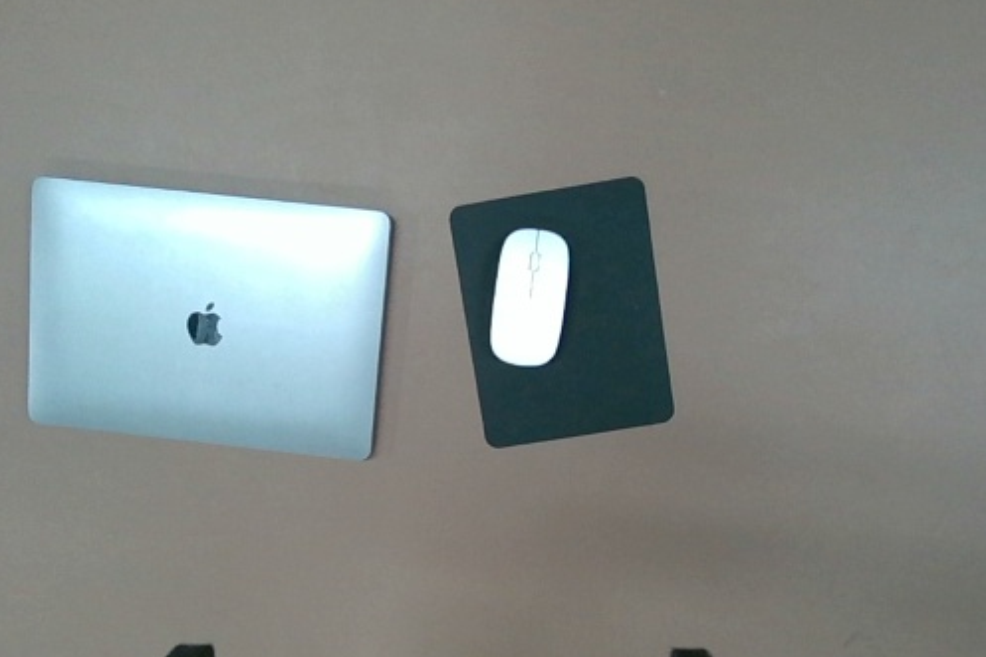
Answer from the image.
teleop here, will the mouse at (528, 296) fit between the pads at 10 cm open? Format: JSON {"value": true}
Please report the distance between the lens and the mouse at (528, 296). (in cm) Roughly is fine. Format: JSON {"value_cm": 63}
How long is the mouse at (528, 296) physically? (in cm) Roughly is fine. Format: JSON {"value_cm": 11}
